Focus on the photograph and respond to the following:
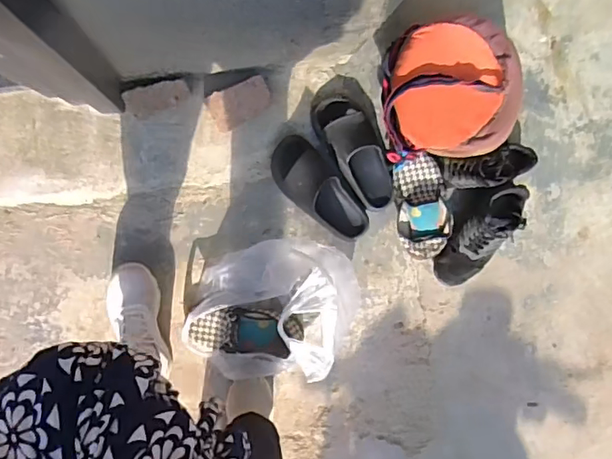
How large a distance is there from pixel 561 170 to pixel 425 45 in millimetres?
435

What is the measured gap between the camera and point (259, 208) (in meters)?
1.04

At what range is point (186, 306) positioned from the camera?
102.5cm

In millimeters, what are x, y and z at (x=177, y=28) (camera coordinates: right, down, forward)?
(-171, -268, 705)

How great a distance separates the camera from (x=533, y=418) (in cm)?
114.1

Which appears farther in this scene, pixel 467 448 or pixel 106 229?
pixel 467 448

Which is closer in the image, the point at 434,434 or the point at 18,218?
the point at 18,218

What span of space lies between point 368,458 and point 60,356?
2.822 feet

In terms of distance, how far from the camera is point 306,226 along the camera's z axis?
3.444ft

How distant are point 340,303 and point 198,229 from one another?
1.027ft

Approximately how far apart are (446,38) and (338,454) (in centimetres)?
83.0

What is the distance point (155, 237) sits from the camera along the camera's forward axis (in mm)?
1009

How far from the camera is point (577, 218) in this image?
3.738ft

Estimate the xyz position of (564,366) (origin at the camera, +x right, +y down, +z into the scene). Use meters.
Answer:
(0.559, 0.297, 1.148)

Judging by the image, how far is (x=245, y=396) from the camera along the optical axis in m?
1.04

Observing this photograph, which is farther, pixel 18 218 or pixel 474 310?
pixel 474 310

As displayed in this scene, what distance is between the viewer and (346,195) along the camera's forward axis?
1.01 meters

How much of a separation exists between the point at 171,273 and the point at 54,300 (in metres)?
0.22

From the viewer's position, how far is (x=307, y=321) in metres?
1.06

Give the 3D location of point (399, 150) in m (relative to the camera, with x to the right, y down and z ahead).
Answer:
(0.168, -0.142, 0.954)

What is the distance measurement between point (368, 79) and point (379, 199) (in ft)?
0.78
